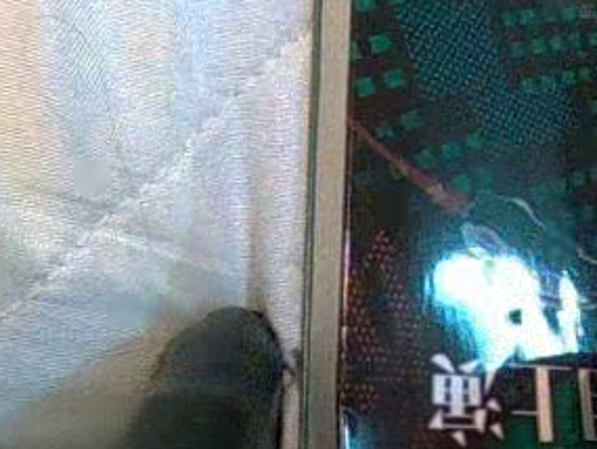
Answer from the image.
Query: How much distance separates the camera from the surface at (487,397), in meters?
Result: 0.099
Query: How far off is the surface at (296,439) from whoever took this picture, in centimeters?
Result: 9.4
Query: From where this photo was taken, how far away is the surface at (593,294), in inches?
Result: 4.3
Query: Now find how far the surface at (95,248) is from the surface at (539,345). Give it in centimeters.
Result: 5.4
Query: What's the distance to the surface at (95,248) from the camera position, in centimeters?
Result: 9.2
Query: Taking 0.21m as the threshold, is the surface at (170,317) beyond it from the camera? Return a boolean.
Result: False
